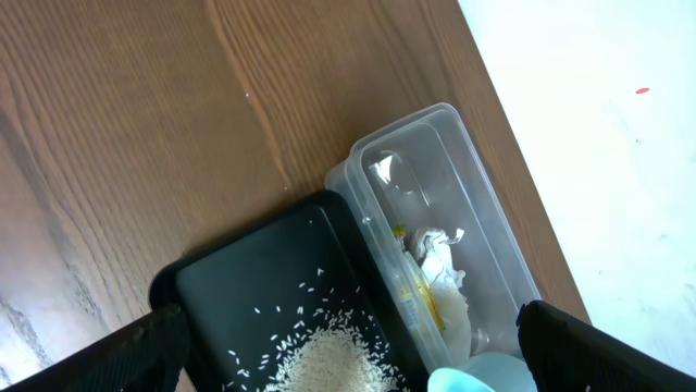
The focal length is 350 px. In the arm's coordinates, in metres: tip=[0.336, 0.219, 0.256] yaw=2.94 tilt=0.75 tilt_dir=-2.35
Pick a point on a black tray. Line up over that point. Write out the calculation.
Black tray: pixel (240, 284)
Going straight down, the gripper lands at: (220, 271)
Offset right in the image ≈ 0.020 m
Offset up in the image ≈ -0.012 m
Image right, in the arm's axes = (cos(yaw), sin(yaw)) = (cos(2.94), sin(2.94)) = (-0.980, 0.200)
Image up, in the arm's axes = (-sin(yaw), cos(yaw)) = (-0.200, -0.980)
Move = offset right · image right + offset up · image up = 0.020 · (-0.980, 0.200) + (-0.012) · (-0.200, -0.980) = (-0.017, 0.016) m
New position = tip + move = (0.336, 0.219) + (-0.017, 0.016) = (0.319, 0.235) m
Distance to move = √((-0.017)² + 0.016²) = 0.023 m
Already lined up (within 0.02 m)? 0.023 ≥ 0.02, so no
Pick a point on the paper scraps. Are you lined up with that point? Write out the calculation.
Paper scraps: pixel (440, 256)
Going straight down, the gripper lands at: (220, 271)
Offset right in the image ≈ 0.224 m
Offset up in the image ≈ 0.015 m
Image right, in the arm's axes = (cos(yaw), sin(yaw)) = (cos(2.94), sin(2.94)) = (-0.980, 0.200)
Image up, in the arm's axes = (-sin(yaw), cos(yaw)) = (-0.200, -0.980)
Move = offset right · image right + offset up · image up = 0.224 · (-0.980, 0.200) + 0.015 · (-0.200, -0.980) = (-0.223, 0.030) m
New position = tip + move = (0.336, 0.219) + (-0.223, 0.030) = (0.113, 0.249) m
Distance to move = √((-0.223)² + 0.030²) = 0.225 m
Lined up (within 0.02 m)? 0.225 ≥ 0.02, so no
